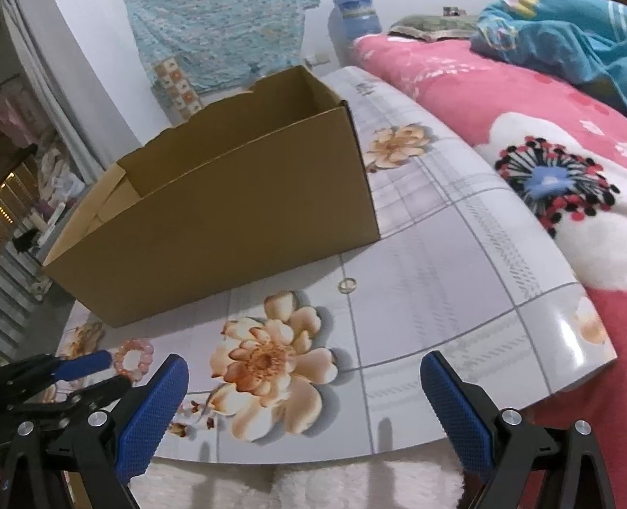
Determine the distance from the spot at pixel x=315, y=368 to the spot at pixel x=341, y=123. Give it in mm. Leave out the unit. 149
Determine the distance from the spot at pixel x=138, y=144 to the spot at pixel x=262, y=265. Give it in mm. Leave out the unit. 1891
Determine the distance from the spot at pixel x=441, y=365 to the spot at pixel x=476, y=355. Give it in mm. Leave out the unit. 64
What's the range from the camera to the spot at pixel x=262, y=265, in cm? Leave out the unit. 22.8
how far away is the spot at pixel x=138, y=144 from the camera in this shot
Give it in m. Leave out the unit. 1.568
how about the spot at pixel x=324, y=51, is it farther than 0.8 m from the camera Yep.
